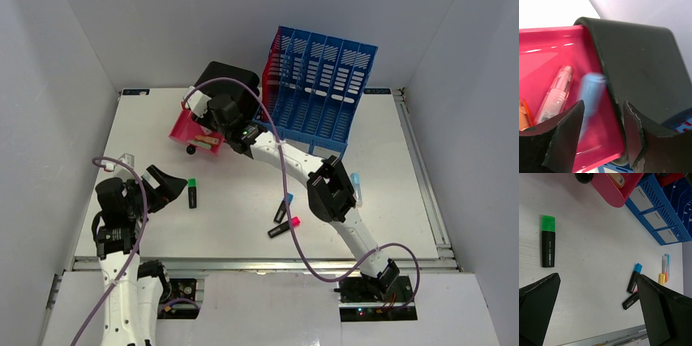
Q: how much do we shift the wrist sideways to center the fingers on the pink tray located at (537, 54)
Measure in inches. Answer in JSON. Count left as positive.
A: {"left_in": 3.4}
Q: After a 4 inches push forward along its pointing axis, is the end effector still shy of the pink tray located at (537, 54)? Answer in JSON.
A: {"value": false}
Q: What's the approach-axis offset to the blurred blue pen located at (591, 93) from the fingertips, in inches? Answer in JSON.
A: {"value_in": 0.7}
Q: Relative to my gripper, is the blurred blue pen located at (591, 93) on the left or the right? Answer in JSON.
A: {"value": "left"}
